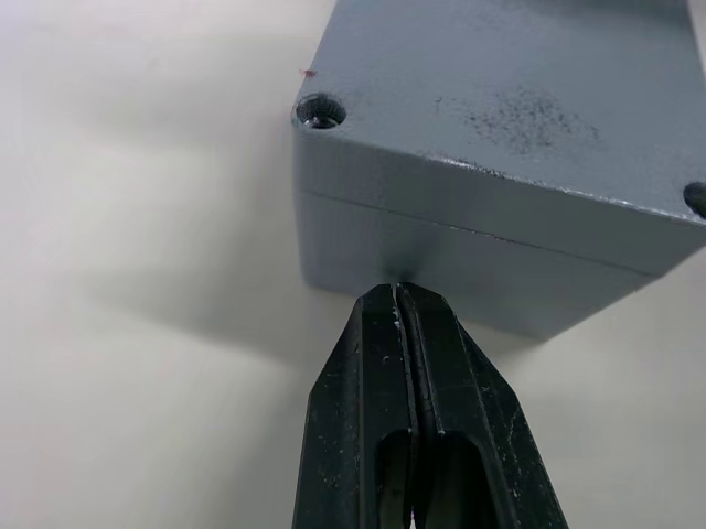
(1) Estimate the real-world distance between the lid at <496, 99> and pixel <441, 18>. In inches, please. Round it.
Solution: 1
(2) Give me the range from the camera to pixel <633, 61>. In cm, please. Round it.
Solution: 8
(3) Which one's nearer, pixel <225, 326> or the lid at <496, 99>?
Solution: lid at <496, 99>
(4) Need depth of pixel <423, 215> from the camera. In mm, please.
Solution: 77
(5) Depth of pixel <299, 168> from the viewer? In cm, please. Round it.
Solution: 7
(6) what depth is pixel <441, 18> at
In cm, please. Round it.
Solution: 9
